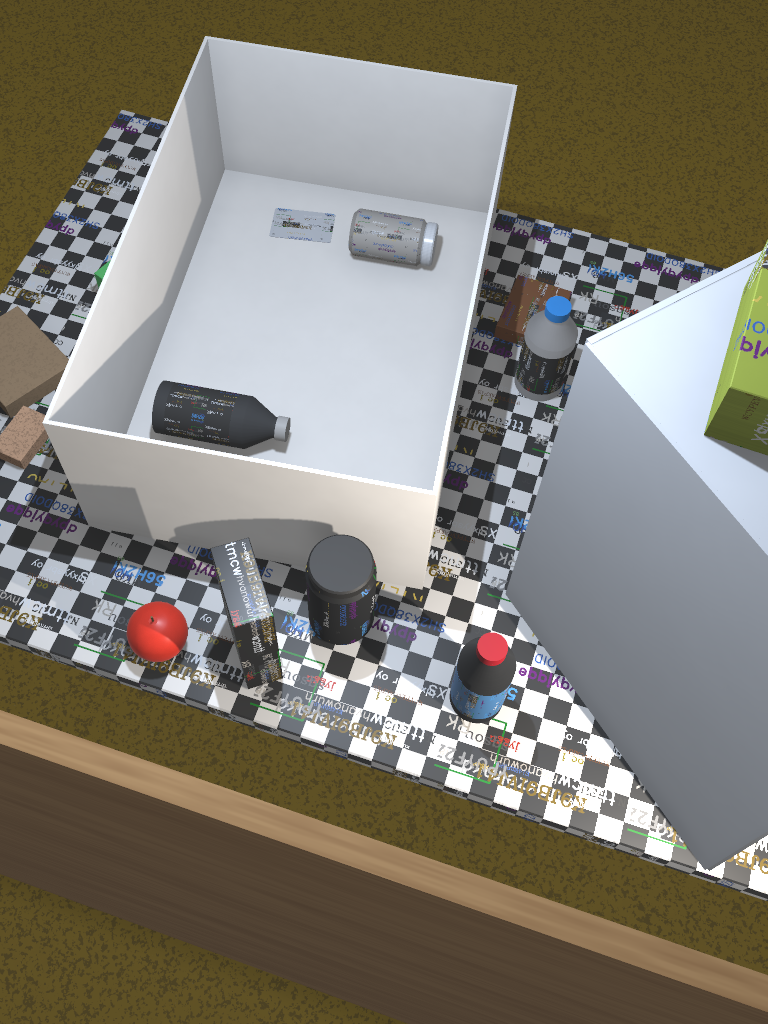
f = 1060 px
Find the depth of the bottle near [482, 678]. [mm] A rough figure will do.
1055

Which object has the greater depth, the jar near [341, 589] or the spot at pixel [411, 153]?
spot at pixel [411, 153]

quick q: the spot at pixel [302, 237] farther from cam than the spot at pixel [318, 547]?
yes

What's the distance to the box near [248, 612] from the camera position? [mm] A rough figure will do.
1019

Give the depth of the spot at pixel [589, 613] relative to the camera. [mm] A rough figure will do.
1045

